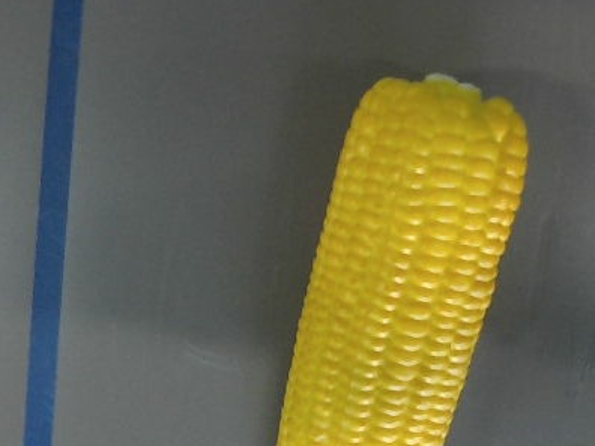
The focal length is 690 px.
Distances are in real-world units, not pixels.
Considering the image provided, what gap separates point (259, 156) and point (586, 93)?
0.339ft

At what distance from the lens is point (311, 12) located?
0.216 metres

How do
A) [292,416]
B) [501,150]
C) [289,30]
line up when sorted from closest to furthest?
[501,150] → [292,416] → [289,30]

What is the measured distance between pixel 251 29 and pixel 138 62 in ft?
0.123

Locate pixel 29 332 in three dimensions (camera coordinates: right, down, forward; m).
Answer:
(-0.089, 0.036, 0.236)

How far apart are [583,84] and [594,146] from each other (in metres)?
0.019

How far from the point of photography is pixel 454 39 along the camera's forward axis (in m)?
0.211

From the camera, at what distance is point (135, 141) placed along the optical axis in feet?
0.742

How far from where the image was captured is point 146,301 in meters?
0.231

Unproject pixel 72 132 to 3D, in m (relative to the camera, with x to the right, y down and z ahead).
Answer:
(-0.072, -0.029, 0.228)

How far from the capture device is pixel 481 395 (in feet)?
0.723

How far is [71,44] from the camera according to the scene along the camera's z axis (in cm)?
22.6

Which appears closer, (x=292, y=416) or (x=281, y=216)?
(x=292, y=416)

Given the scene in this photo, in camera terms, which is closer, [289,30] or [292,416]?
[292,416]

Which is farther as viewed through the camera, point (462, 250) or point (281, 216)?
point (281, 216)

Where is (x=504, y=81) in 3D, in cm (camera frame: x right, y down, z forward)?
(6.4, -4.4, 21.1)

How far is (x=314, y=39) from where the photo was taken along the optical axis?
0.216 m

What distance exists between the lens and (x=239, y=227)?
225 mm

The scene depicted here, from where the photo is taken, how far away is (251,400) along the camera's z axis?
0.230 meters

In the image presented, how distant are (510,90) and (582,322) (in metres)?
0.076

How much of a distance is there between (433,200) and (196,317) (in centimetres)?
9.5

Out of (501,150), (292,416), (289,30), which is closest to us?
(501,150)

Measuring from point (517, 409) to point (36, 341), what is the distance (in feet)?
0.522
